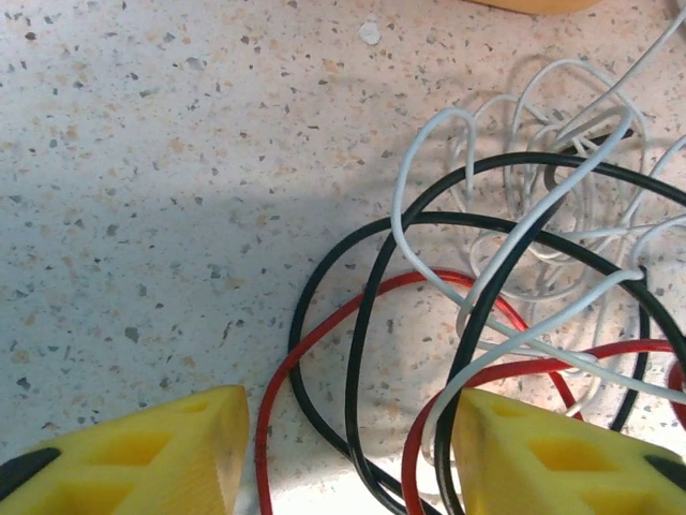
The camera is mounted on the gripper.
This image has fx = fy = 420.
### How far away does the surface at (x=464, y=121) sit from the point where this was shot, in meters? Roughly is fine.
Roughly 0.14m

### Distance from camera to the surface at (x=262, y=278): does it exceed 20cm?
No

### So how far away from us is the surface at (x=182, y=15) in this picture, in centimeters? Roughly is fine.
Roughly 12cm

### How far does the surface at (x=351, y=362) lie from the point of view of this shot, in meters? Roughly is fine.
Roughly 0.12m

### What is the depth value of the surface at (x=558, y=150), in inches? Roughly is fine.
Roughly 6in

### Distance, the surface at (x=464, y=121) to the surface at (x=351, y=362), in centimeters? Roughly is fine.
Roughly 9cm

